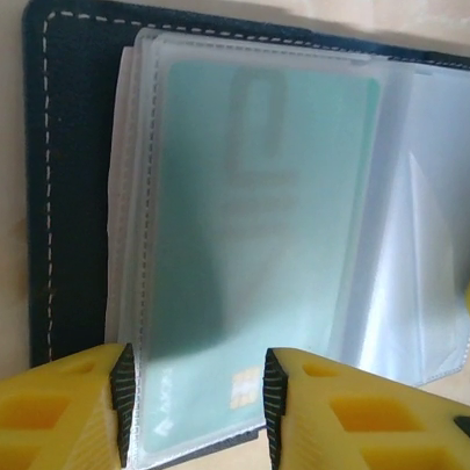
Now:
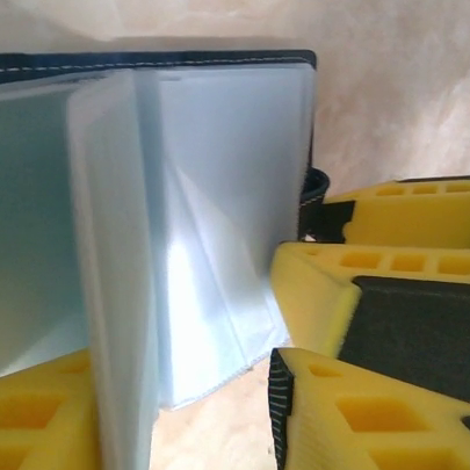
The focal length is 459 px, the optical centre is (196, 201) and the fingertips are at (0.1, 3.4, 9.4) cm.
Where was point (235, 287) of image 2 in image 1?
[431, 298]
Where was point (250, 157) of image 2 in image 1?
out of view
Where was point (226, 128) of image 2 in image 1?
[458, 131]
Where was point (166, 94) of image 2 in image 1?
[416, 86]
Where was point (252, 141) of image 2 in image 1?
out of view
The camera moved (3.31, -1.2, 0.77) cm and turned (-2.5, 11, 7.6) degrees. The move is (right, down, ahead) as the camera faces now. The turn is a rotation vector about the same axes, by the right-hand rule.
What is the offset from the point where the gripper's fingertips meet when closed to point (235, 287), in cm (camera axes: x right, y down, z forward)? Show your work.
Same point in image 1: (431, 298)
Lens distortion: small
Without the rotation = (431, 298) rotated by (2.5, -11, -7.6) degrees = (336, 247)
Shift in x = 336 − 235 = 101 px
Pixels from centre = 336 − 196 = 140 px
Depth = (focal length × move right − pixels from centre × move ahead) ÷ shift = (459 × 3.31 − 140 × 0.77) ÷ 101 = (1519.29 − 107.8) ÷ 101 = 1411.49 ÷ 101 = 14.0 cm
Right of the camera = (x − centre x) × depth ÷ focal length = (235 − 196) × 14.0 ÷ 459 = 1.2 cm
Down from the camera = (y − centre y) × depth ÷ focal length = (287 − 201) × 14.0 ÷ 459 = 2.6 cm
From the fingertips = (right, down, depth) − fingertips = (1.2, 2.6, 14.0) − (0.1, 3.4, 9.4) = (1.1, -0.8, 4.6) cm
Is that point where the fingertips would close? no
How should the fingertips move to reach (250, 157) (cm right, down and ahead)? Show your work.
Same point in image 1: out of view, so can't triangulate
Depth ≈ 12.8 cm
Right of the camera = (x − centre x) × depth ÷ focal length = (250 − 196) × 12.8 ÷ 459 = 1.5 cm
Down from the camera = (y − centre y) × depth ÷ focal length = (157 − 201) × 12.8 ÷ 459 = -1.2 cm
From the fingertips = (right, down, depth) − fingertips = (1.5, -1.2, 12.8) − (0.1, 3.4, 9.4) = (1.4, -4.6, 3.4) cm
Is that point where the fingertips would close? no
